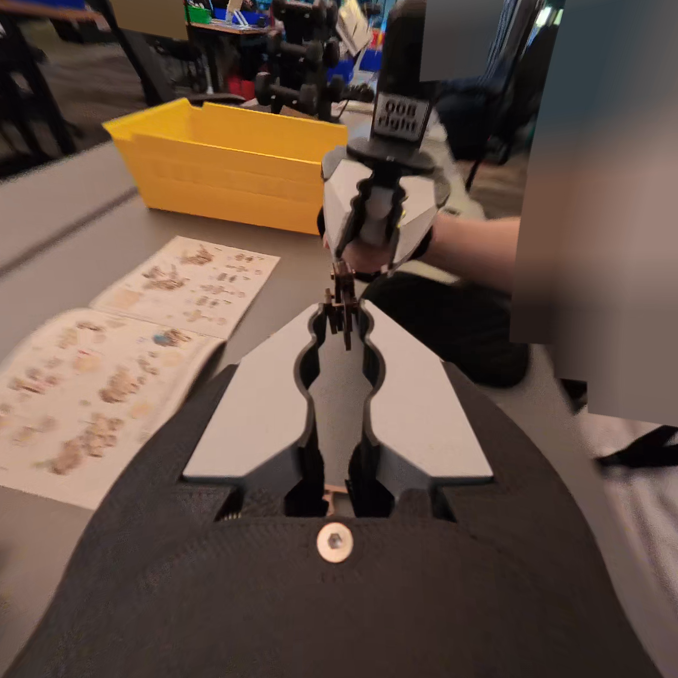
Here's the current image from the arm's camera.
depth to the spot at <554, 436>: 25.7 cm.
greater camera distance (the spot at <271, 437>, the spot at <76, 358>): The spot at <76, 358>.
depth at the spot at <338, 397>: 26.3 cm.
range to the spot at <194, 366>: 25.0 cm.
